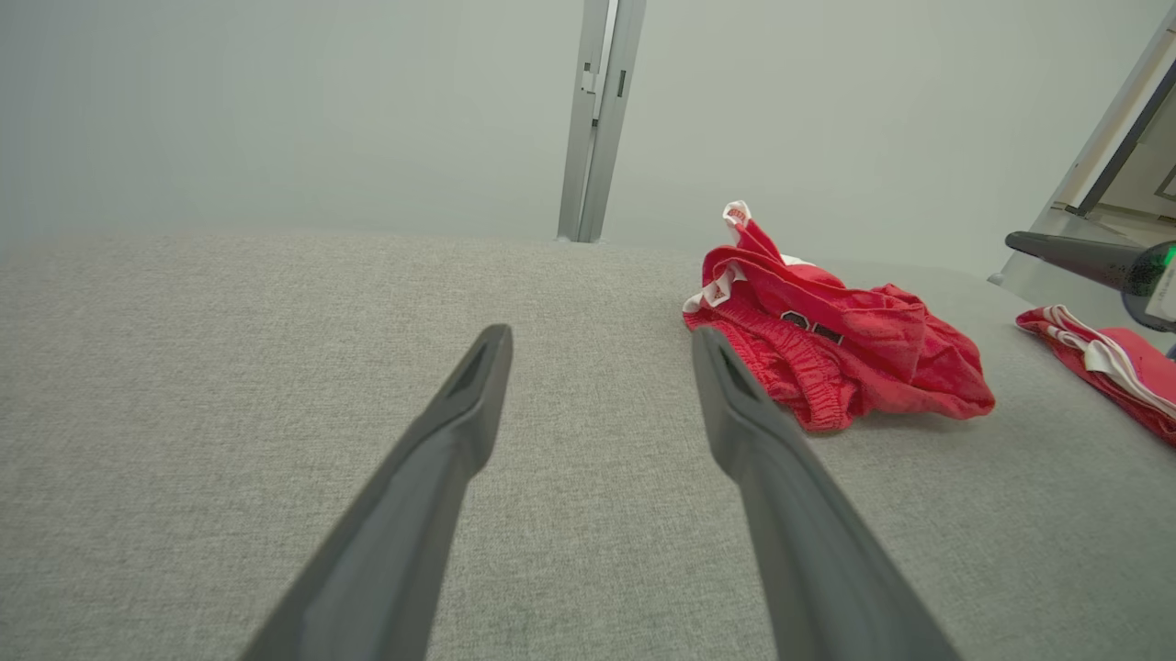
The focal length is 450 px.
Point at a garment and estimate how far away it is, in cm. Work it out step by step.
Pixel: (847, 350)
Endpoints: (703, 277), (963, 418)
Apparent span = sqrt((963 - 703)^2 + (418 - 277)^2) = 296 px
Real span ≈ 17.6 cm
Distance from the camera = focal length * real span / apparent span = 450 * 17.6 / 296 = 26.8 cm
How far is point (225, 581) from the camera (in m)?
0.153
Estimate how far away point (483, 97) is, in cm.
61.5
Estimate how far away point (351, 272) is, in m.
0.326
